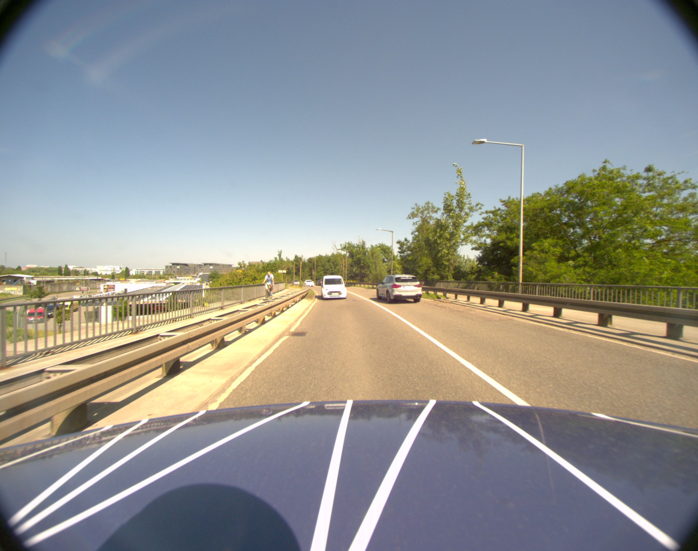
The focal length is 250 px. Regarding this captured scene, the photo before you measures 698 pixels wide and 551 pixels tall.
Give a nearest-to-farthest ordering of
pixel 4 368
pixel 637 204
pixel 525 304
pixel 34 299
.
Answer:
pixel 4 368 < pixel 525 304 < pixel 637 204 < pixel 34 299

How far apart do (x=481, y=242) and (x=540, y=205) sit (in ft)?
28.9

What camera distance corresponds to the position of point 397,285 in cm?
1271

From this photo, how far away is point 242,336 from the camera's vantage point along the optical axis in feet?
20.3

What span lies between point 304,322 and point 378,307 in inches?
200

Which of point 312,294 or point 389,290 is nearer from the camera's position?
point 389,290

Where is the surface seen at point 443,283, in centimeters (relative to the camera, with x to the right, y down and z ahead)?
(854, 45, 2253)

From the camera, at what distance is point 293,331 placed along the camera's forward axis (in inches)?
302

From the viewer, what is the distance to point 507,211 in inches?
1011

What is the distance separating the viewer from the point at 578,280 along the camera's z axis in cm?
1206

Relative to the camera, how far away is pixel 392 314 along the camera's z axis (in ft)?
34.7

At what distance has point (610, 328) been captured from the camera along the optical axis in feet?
20.4

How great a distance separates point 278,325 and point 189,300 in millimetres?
3267

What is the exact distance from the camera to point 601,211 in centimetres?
1253

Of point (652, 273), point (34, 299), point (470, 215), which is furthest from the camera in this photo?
point (34, 299)

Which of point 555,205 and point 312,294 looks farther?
point 312,294

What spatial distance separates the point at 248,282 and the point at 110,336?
5710 cm

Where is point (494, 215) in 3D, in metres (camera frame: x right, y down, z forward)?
(14.37, -6.26, 24.38)

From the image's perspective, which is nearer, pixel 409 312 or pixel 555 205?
pixel 409 312

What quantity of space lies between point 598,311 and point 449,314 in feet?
15.2

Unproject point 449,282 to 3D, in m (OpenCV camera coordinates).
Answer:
(8.18, 0.31, 20.27)

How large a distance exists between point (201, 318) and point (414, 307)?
949 cm

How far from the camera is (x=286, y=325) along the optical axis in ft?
27.4
